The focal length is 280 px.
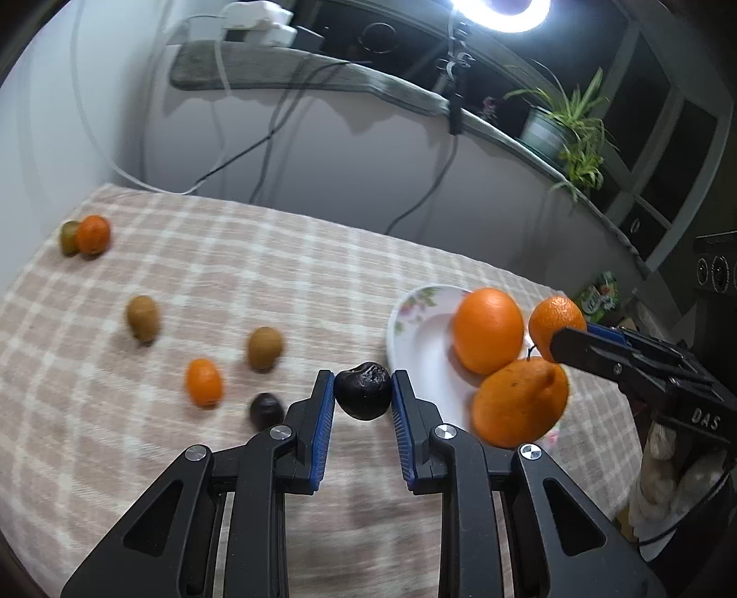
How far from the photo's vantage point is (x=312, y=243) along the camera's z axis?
288mm

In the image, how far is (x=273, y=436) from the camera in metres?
0.07

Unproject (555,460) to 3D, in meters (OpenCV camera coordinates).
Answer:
(0.184, 0.147, 0.194)

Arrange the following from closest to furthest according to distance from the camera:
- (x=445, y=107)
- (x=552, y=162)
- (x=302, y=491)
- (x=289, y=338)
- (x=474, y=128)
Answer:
(x=302, y=491)
(x=289, y=338)
(x=445, y=107)
(x=474, y=128)
(x=552, y=162)

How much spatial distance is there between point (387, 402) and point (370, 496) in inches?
2.98

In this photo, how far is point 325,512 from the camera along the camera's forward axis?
125 mm

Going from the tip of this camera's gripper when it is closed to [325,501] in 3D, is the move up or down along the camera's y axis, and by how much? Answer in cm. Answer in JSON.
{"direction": "down", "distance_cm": 7.4}

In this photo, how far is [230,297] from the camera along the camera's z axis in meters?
0.20

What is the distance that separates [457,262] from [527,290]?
15.1 centimetres

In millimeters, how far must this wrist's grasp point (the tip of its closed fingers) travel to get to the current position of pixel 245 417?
79

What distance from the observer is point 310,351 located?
200mm

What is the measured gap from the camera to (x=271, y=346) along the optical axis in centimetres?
16.9

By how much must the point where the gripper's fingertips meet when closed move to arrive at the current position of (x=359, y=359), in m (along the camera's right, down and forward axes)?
(-0.002, 0.005, 0.080)

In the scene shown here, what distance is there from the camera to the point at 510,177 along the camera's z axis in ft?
1.46

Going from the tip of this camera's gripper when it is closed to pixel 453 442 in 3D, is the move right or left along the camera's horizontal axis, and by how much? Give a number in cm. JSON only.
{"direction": "right", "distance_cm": 2.7}

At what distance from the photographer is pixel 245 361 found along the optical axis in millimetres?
175

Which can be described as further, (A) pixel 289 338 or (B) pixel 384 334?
(B) pixel 384 334

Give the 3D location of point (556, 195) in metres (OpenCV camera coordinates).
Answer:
(0.419, -0.241, 0.473)

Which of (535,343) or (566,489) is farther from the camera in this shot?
(535,343)

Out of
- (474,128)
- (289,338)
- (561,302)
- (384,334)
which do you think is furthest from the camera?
(474,128)

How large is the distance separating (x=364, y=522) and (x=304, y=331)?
0.460ft

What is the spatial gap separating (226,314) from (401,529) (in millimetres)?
188

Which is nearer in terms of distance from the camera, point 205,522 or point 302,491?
point 205,522

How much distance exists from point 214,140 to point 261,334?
0.37 meters

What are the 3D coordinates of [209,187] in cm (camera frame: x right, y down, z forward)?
(-26.2, -20.3, 40.3)

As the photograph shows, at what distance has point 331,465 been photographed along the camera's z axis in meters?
0.15

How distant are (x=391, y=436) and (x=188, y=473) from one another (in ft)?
0.46
